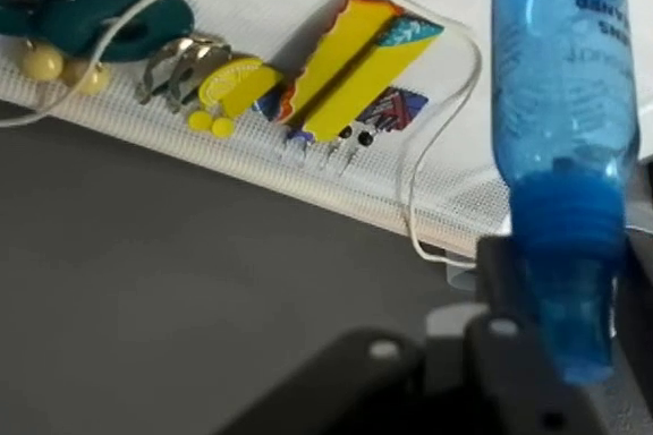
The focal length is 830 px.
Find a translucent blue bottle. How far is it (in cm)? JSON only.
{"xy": [567, 124], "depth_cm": 17.1}
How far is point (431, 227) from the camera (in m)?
0.476
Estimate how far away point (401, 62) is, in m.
0.359
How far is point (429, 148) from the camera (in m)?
0.438
